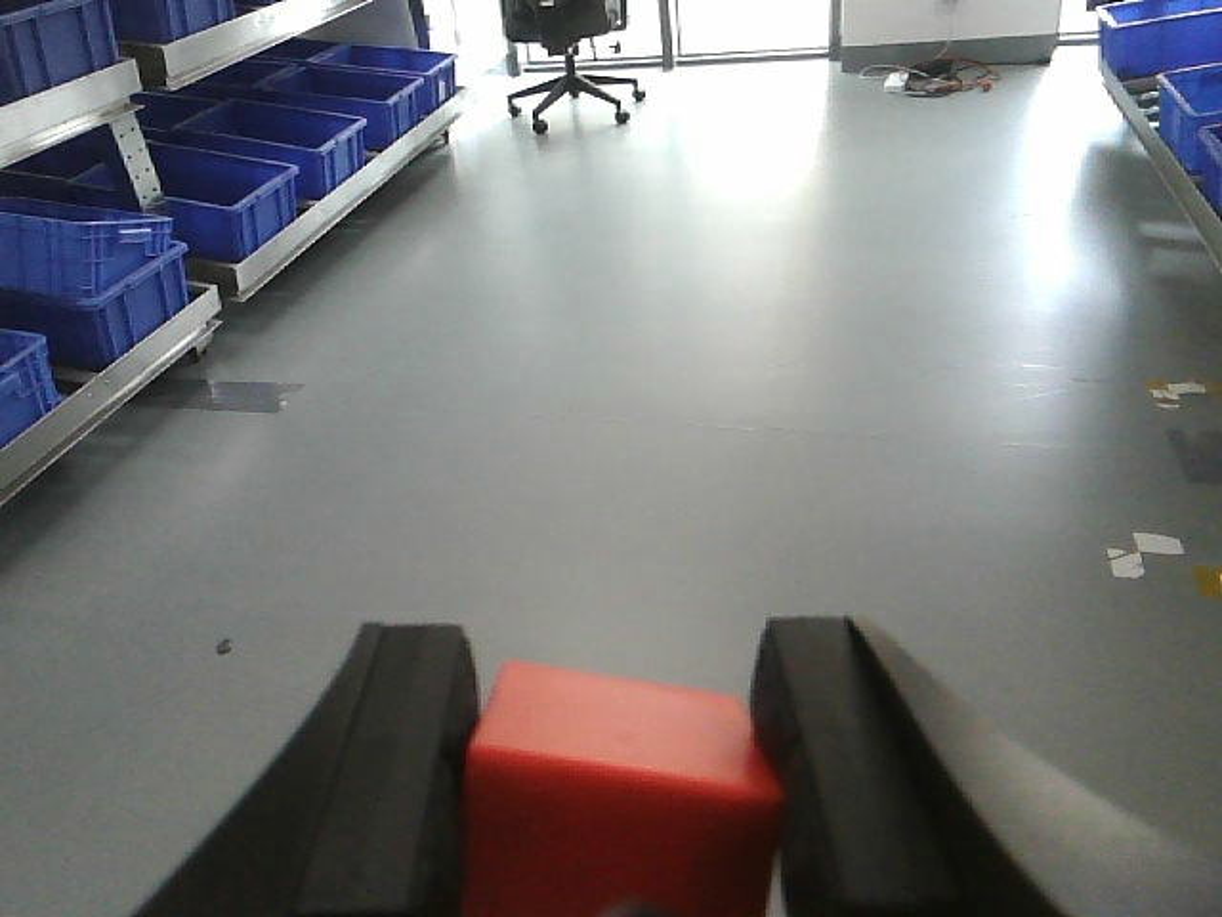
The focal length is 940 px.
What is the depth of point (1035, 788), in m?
0.081
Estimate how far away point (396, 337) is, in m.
2.544
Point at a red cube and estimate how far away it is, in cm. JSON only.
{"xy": [621, 791], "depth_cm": 9.8}
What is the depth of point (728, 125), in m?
3.912
